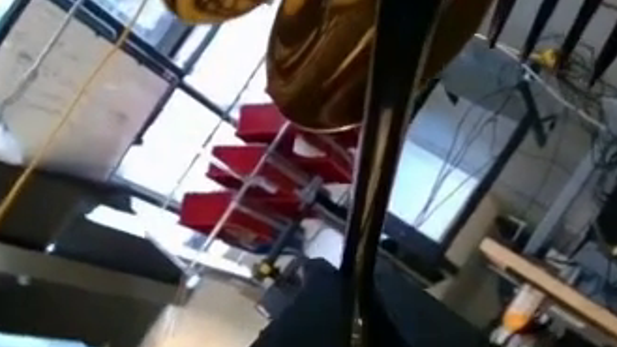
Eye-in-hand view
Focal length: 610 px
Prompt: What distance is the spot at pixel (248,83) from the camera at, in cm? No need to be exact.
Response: 386 centimetres

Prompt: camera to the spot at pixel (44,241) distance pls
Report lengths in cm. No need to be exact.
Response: 344 centimetres

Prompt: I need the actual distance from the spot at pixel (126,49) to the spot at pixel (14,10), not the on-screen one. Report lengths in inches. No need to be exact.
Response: 25 inches

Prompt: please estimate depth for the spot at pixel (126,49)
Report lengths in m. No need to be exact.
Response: 3.31 metres

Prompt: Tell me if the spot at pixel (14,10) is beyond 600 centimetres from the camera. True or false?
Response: false

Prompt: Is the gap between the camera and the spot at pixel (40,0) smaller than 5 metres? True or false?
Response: true

